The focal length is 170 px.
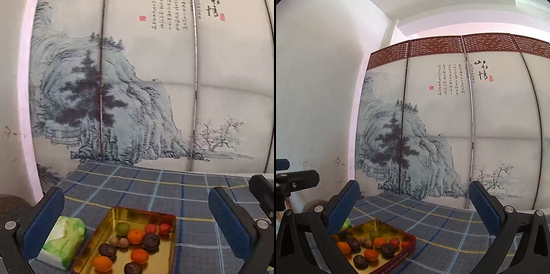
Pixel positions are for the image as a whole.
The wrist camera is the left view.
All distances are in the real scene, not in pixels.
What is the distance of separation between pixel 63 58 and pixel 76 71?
4.80 inches

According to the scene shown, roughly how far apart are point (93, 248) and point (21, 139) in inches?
37.32

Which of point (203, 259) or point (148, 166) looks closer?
point (203, 259)

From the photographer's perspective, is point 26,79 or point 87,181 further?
point 26,79

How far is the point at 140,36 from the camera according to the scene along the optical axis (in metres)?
0.768

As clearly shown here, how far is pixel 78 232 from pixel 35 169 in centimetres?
87.8

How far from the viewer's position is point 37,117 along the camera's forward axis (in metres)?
0.919

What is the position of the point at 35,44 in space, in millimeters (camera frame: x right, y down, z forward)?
(-618, -567, 802)

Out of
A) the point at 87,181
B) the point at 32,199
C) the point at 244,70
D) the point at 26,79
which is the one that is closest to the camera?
the point at 87,181

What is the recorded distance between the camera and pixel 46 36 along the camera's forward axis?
78.8 cm

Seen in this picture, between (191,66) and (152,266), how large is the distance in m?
0.844

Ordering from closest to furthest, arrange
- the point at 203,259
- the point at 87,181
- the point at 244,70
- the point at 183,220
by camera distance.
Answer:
the point at 203,259 < the point at 183,220 < the point at 87,181 < the point at 244,70

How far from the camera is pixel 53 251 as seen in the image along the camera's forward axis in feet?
0.828

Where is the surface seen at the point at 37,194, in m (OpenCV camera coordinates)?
(-0.741, 0.422, 1.062)

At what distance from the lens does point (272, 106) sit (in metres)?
0.729

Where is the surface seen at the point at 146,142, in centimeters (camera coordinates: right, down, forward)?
(5.0, 2.9, 90.2)

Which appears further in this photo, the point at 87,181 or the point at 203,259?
the point at 87,181

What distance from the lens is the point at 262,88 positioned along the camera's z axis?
0.725m

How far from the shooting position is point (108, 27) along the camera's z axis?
763 millimetres

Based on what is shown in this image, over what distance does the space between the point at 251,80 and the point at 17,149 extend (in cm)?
146.0

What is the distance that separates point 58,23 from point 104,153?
2.692ft

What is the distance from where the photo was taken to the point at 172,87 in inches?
32.40

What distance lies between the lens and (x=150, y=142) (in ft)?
2.952
